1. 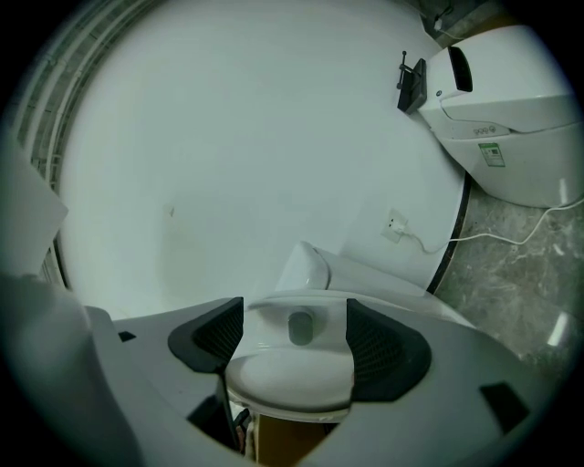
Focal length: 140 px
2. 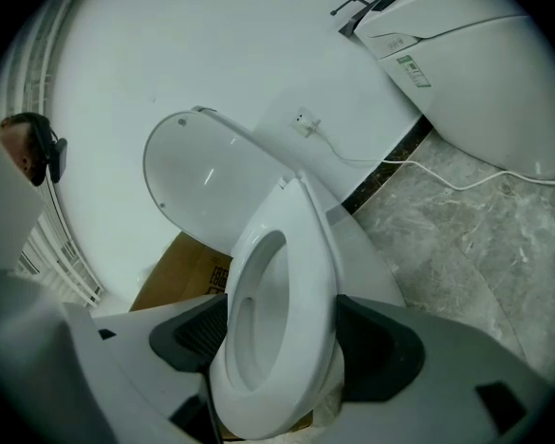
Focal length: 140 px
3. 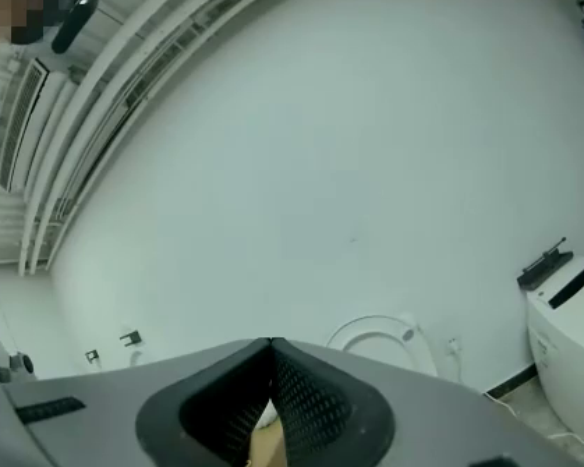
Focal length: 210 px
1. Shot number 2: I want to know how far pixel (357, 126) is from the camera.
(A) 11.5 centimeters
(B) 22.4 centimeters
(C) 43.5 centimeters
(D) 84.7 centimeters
C
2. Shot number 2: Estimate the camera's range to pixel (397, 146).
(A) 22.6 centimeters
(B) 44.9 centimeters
B
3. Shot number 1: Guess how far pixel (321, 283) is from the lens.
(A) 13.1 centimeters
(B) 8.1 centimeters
A
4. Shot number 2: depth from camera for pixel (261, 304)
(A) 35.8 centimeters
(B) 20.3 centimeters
A
